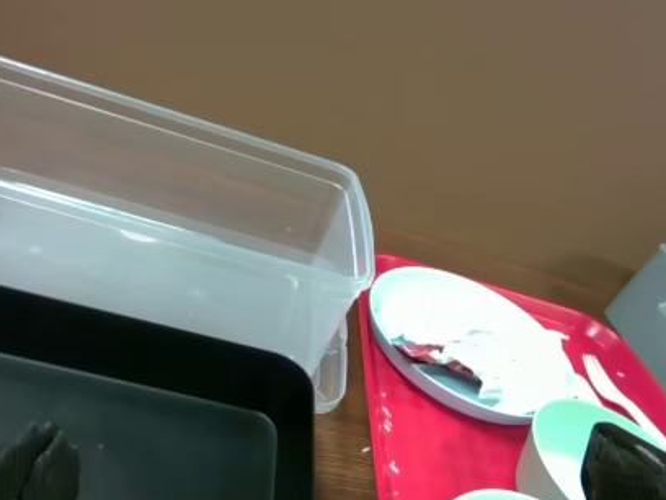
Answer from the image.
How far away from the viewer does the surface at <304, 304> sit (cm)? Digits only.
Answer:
30.9
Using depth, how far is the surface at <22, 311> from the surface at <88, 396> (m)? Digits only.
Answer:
0.058
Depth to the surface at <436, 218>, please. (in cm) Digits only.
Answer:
64.0
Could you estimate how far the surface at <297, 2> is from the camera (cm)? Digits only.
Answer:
52.0
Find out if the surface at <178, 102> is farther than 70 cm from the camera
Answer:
no
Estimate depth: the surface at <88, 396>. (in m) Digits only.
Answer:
0.285
